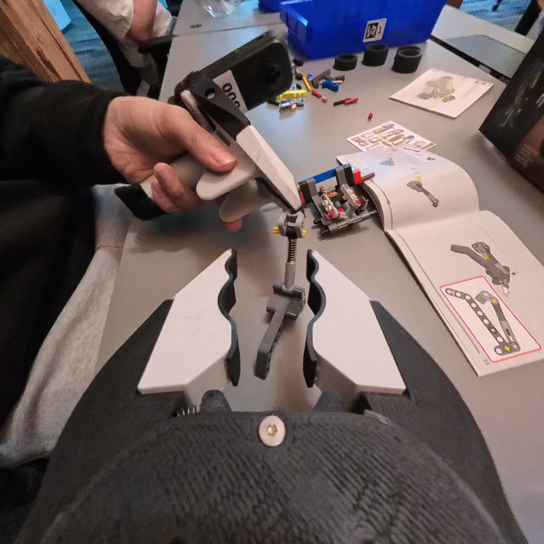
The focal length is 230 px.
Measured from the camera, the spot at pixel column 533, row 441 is 13.7 centimeters away.
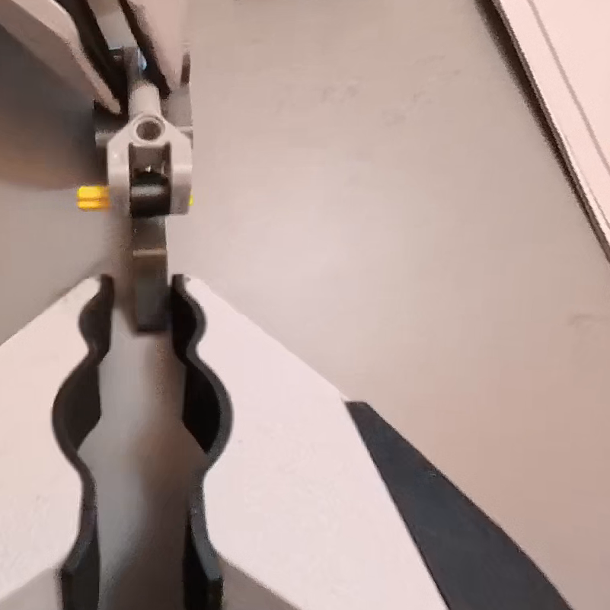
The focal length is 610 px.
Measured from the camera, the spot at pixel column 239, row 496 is 7.7 centimeters away.
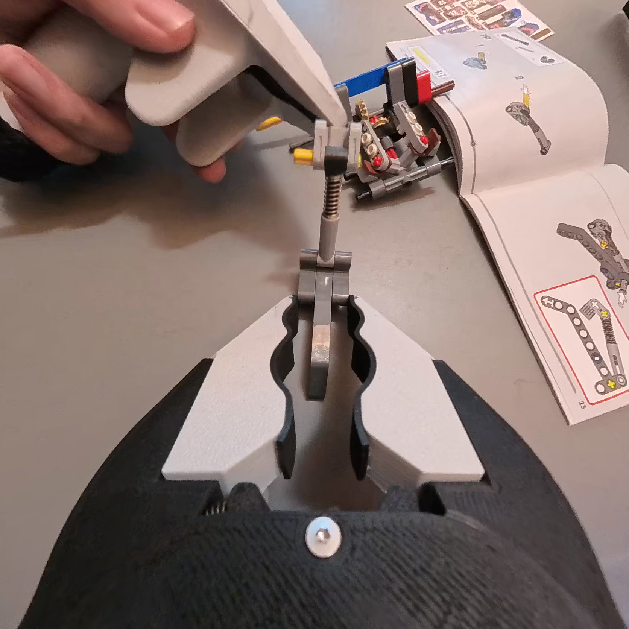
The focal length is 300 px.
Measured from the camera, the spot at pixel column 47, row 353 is 14.5 centimeters away.
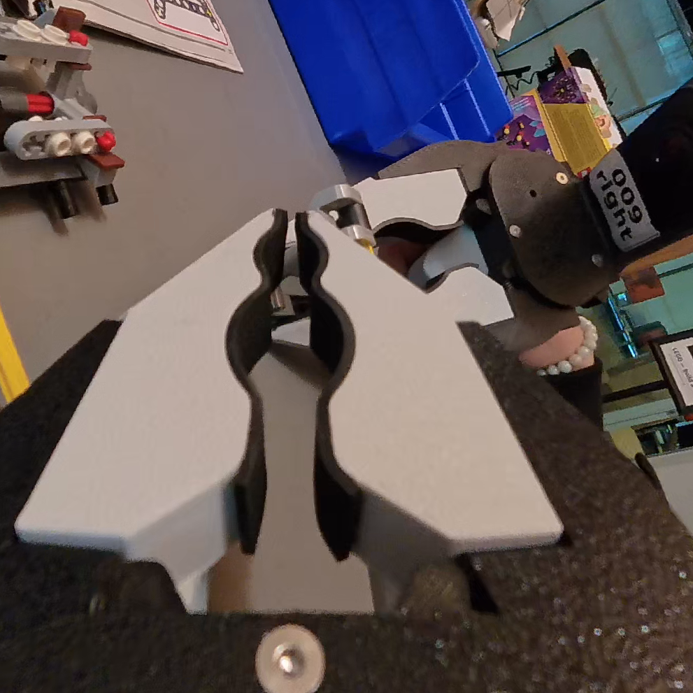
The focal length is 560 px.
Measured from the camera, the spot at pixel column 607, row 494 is 7.6 centimeters away.
